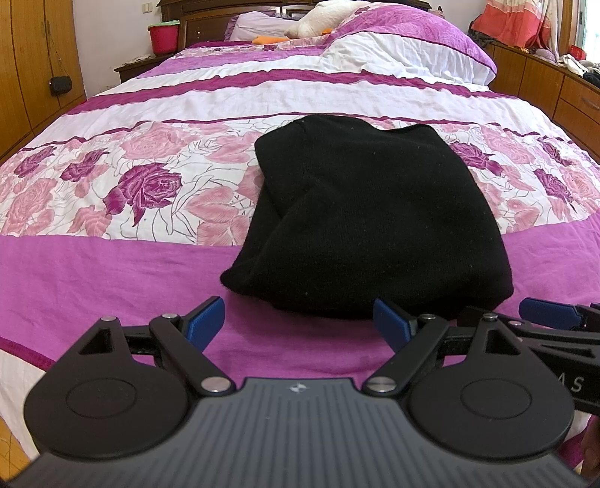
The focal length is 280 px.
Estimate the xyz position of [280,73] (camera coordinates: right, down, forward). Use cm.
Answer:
(-5.1, -43.0, 65.6)

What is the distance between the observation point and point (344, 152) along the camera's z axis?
0.790 ft

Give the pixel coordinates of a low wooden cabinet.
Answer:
(563,89)

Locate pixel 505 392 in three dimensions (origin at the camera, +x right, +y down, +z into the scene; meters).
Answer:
(0.049, 0.037, 0.045)

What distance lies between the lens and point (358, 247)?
0.564 ft

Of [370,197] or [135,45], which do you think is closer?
[370,197]

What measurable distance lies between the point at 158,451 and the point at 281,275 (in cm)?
13.0

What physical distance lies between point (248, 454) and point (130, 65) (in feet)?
7.221

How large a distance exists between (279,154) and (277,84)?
0.381 m

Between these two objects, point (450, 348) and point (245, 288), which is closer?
point (450, 348)

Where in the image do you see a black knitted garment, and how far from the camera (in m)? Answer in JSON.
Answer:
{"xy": [375, 222], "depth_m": 0.187}

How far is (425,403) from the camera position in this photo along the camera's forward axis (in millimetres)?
49

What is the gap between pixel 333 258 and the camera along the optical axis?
0.546 feet

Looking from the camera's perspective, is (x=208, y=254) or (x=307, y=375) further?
(x=208, y=254)

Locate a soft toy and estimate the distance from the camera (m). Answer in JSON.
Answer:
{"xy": [319, 22], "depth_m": 1.266}

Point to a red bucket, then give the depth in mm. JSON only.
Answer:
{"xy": [162, 38], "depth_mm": 1483}

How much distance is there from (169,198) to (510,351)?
28.4 centimetres

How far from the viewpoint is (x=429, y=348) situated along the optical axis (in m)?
0.072

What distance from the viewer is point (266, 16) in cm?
153.2

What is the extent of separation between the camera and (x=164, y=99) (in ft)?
1.748

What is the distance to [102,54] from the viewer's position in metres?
1.597
